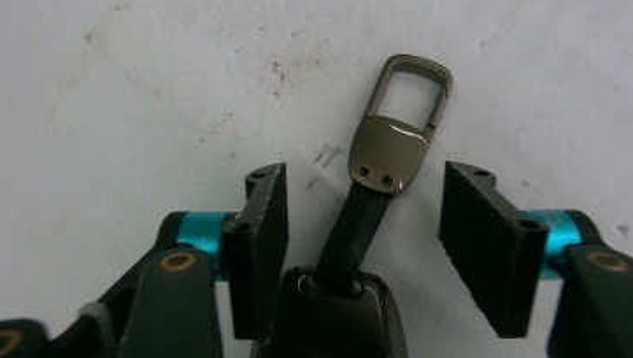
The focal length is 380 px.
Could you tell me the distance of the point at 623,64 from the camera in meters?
0.107

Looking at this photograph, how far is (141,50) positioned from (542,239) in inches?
5.27

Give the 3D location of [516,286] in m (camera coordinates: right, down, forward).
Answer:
(0.035, 0.019, 0.066)

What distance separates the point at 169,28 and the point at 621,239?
0.153 metres

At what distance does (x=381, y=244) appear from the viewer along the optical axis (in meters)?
0.109

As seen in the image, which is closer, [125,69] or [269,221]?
[269,221]

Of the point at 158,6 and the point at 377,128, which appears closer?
the point at 377,128

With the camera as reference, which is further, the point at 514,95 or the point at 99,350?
the point at 514,95

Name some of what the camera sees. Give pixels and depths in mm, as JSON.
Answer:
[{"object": "dark key fob", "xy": [332, 337], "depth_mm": 89}, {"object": "metal clasp", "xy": [397, 134], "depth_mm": 106}]

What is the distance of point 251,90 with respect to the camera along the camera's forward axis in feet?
0.407

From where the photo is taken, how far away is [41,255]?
0.127 m

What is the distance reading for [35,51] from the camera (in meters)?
0.141

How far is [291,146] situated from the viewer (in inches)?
4.67

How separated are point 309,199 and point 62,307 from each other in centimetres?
8.6

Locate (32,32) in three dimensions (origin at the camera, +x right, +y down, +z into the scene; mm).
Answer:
(-106, -54, 143)

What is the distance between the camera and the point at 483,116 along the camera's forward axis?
111 mm

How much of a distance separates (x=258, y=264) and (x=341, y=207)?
0.046 metres

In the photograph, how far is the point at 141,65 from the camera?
0.435 feet
